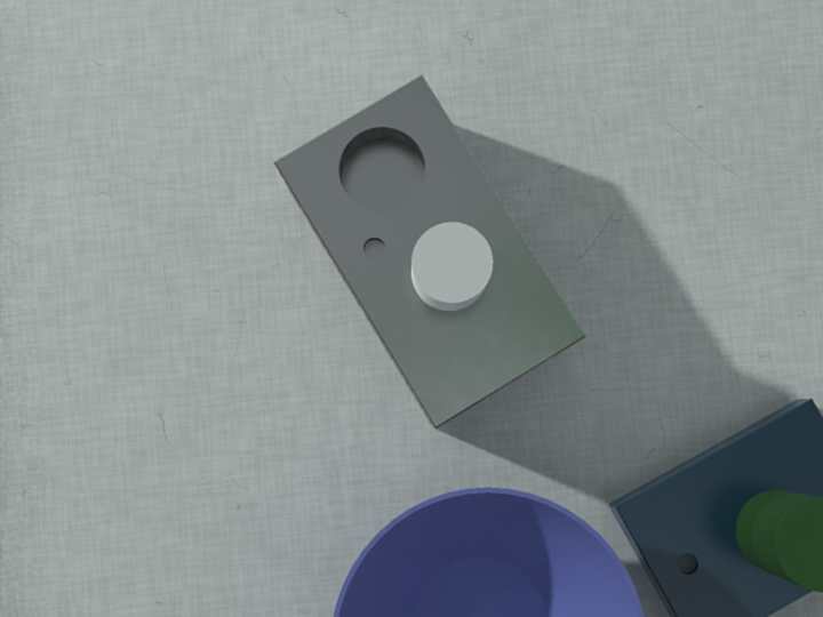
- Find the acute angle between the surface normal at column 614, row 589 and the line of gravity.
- 63°.
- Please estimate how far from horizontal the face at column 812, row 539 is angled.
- 0°.
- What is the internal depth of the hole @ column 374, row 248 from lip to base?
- 5 mm.
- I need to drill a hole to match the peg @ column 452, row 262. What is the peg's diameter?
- 24 mm.
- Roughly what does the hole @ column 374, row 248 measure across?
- 7 mm.
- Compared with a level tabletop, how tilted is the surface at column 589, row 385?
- 0°.
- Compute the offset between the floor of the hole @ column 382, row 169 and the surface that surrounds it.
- 14 mm.
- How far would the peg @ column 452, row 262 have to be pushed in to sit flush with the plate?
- 24 mm.
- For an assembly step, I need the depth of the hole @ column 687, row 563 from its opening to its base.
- 3 mm.
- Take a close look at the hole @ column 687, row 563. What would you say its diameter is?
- 7 mm.
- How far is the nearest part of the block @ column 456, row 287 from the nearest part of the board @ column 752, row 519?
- 55 mm.
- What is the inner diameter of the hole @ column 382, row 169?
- 28 mm.
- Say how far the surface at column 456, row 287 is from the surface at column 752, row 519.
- 127 mm.
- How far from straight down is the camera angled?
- 6°.
